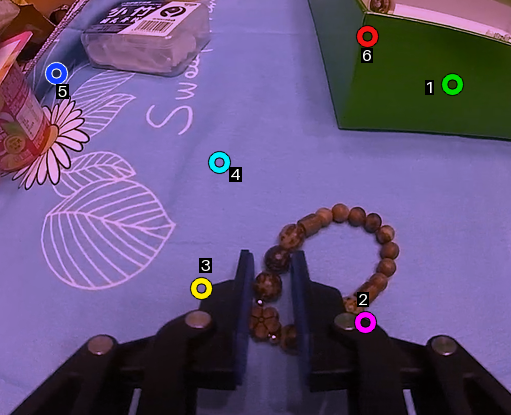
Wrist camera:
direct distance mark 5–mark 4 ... 15.9 cm.
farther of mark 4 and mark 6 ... Mark 4.
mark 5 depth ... 19.3 cm.
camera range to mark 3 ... 12.7 cm.
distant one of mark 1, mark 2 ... Mark 1.
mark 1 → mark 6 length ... 5.9 cm.
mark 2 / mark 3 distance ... 7.0 cm.
